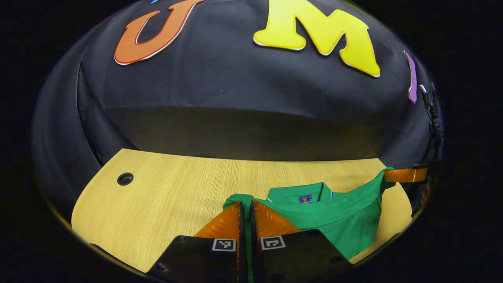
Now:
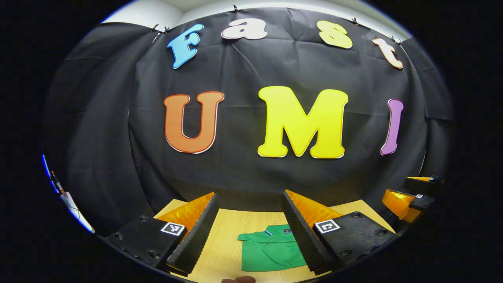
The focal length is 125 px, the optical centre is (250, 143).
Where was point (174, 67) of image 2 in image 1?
out of view
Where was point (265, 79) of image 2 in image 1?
out of view
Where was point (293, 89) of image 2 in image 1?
out of view
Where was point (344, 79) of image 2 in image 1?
out of view
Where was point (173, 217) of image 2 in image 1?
on the gripper
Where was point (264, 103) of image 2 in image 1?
out of view
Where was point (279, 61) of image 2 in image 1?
out of view
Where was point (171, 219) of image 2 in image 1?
on the gripper
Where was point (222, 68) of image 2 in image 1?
out of view
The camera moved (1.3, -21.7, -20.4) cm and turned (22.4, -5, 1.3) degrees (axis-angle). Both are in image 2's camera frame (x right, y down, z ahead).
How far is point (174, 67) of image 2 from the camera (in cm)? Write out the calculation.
Match in image 1: out of view, so can't triangulate
Depth ≈ 33.5 cm
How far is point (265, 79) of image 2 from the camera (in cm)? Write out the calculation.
Match in image 1: out of view, so can't triangulate
Depth ≈ 33.2 cm
